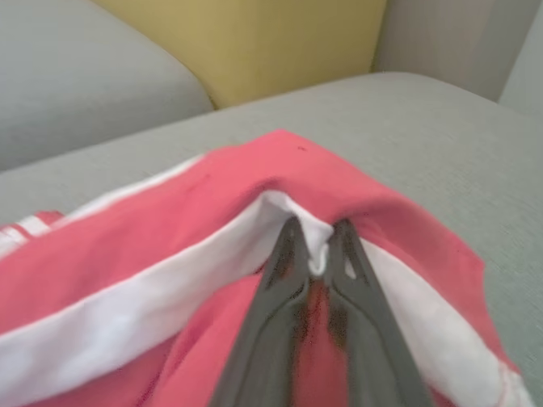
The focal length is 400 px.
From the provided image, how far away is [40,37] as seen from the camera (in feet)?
2.16

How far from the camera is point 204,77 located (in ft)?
2.12

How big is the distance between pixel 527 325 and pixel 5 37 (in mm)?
778

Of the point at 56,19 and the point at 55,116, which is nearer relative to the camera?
the point at 55,116

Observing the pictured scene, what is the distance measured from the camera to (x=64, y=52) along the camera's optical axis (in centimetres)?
62.5

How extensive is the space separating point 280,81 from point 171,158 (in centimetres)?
29.2

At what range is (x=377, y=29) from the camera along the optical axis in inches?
26.63

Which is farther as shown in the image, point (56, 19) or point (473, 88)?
point (56, 19)

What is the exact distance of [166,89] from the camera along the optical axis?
1.957 feet

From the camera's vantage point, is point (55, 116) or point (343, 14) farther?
point (343, 14)

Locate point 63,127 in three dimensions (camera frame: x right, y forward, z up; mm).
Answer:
(-247, 496, 91)

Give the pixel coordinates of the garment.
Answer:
[43,290]

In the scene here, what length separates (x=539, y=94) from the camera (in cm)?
75.1

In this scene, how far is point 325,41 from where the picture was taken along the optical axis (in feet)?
1.97

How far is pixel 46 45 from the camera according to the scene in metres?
0.63

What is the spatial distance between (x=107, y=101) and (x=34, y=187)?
0.784ft

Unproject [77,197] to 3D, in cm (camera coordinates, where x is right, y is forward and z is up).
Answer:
(-15.1, 32.7, 0.5)

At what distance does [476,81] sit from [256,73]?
39.7 cm
